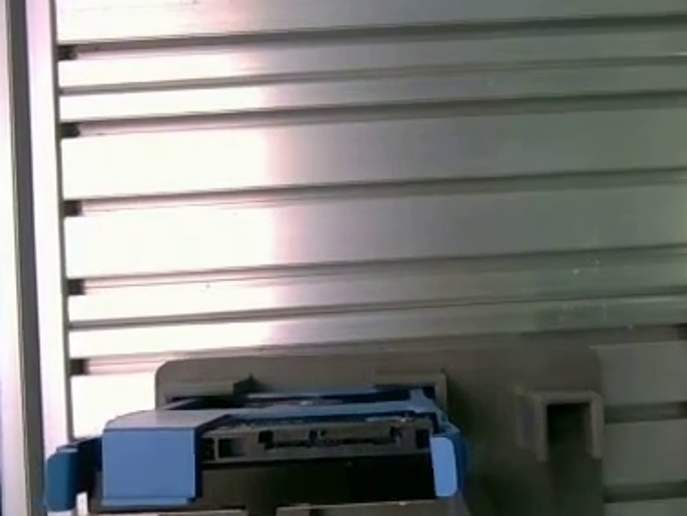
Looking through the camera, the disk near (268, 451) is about 0.206 m away.
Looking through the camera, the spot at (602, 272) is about 0.356 m away.
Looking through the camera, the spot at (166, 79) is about 0.379 m away.
